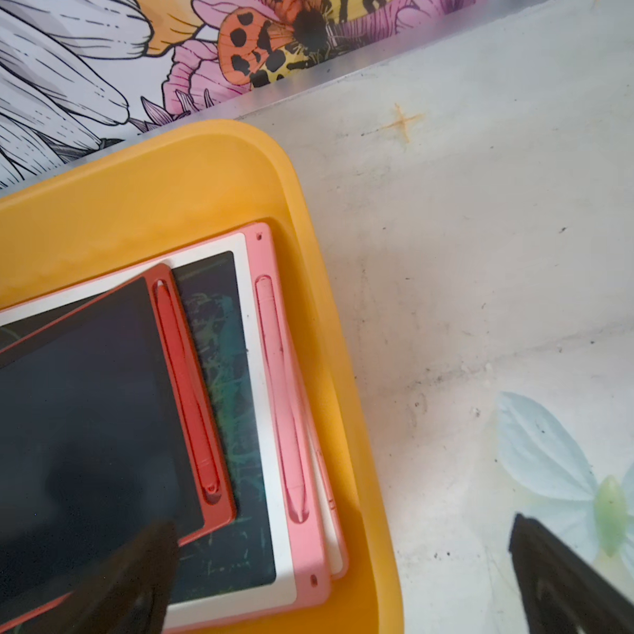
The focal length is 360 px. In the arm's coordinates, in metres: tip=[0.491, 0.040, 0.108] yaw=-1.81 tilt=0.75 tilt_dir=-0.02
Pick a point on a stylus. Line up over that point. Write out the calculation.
Stylus: pixel (186, 383)
Spot straight below the gripper: (363, 512)
Gap right in the image ≈ -0.106 m
Gap up in the image ≈ 0.049 m
Image right, in the arm's axes = (cos(yaw), sin(yaw)) = (cos(-1.81), sin(-1.81)) = (-0.237, -0.972)
Image up, in the arm's axes = (-sin(yaw), cos(yaw)) = (0.972, -0.237)
Move = gap right × image right + gap up × image up = -0.106 × (-0.237, -0.972) + 0.049 × (0.972, -0.237) = (0.073, 0.091) m
Target = tip + move = (0.491, 0.040) + (0.073, 0.091) = (0.564, 0.131) m
Length of the move = √(0.073² + 0.091²) = 0.117 m
Lined up to begin with (within 0.02 m)? 0.117 ≥ 0.02, so no
